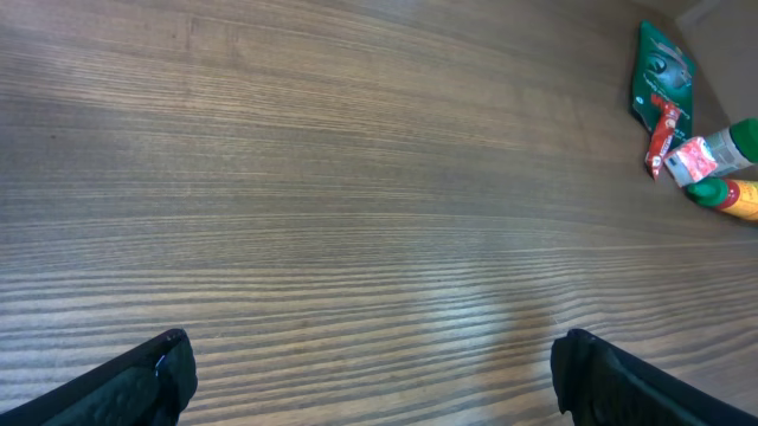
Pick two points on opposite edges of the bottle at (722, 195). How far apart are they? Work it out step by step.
Real size ≈ 4.4 cm
Endpoints: (721, 209), (725, 179)
Size in the image = √((725 − 721)² + (209 − 179)²) = 30 px
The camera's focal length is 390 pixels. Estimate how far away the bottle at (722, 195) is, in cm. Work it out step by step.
Distance from the camera = focal length × real size / size in the image = 390 × 4.4 / 30 = 57.2 cm
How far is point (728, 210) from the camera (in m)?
0.55
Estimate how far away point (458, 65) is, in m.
0.45
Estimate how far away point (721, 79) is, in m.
0.75
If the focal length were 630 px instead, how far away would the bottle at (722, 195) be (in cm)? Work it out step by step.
Distance from the camera = focal length × real size / size in the image = 630 × 4.4 / 30 = 92.4 cm
